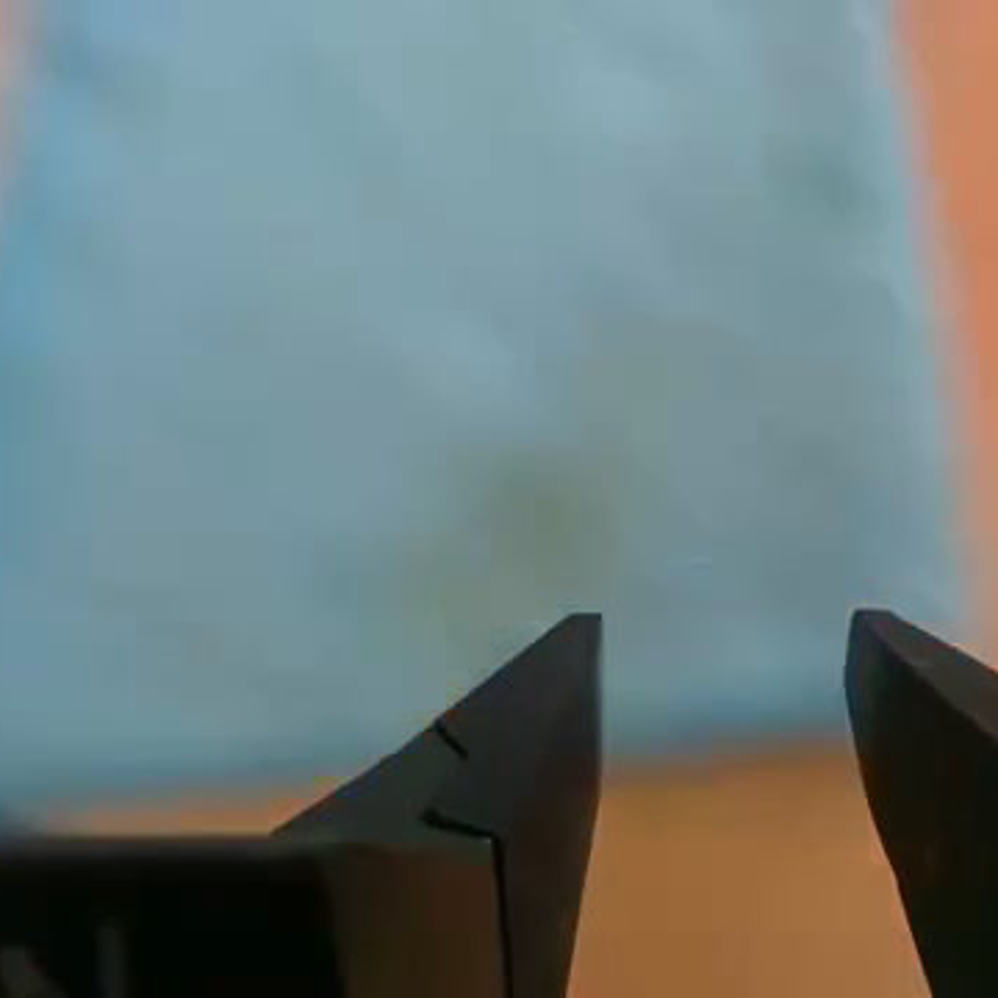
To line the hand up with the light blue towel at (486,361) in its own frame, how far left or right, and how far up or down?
Left 3.7 cm, up 2.4 cm.
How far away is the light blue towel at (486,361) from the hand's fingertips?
About 8.2 cm.
